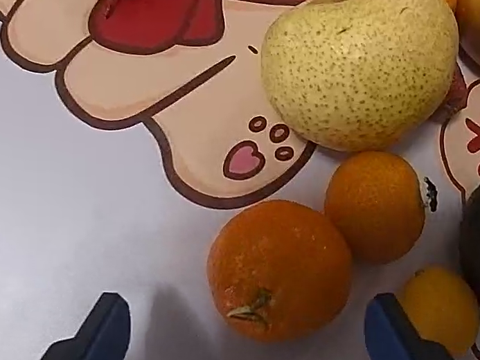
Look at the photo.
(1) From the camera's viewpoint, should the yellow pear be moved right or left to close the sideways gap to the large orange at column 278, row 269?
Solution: Left
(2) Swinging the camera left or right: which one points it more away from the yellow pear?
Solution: Left
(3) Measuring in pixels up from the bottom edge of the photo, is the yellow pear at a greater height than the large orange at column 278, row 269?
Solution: Yes
